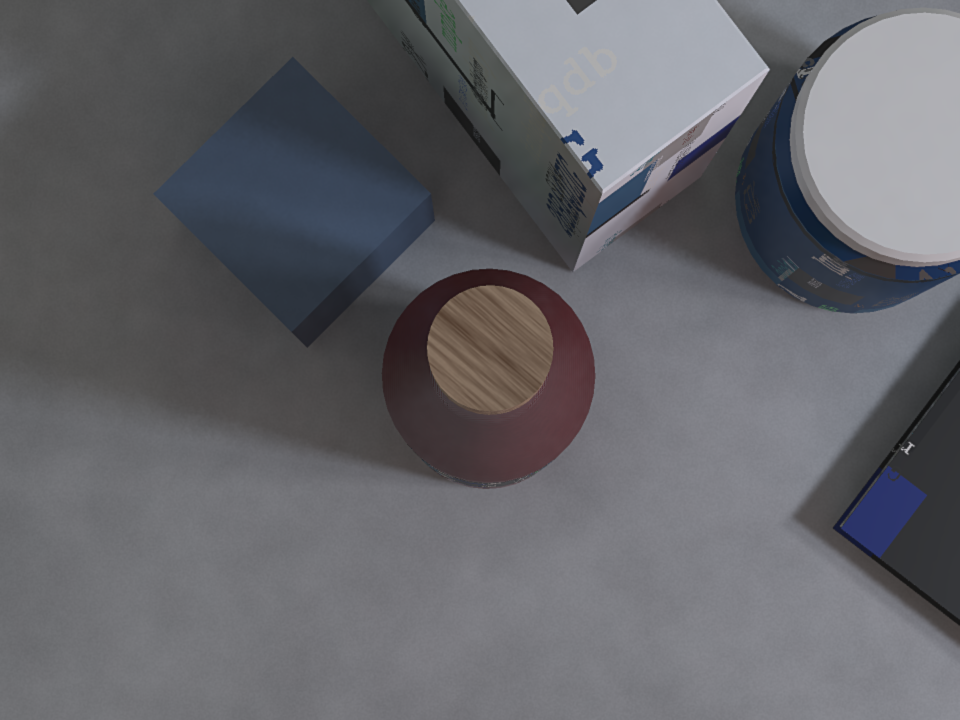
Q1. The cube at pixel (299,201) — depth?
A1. 683 millimeters

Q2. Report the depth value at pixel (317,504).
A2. 738 millimeters

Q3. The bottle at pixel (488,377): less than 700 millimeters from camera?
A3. Yes

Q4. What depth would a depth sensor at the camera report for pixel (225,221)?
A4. 683 millimeters

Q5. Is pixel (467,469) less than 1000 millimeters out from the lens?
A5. Yes

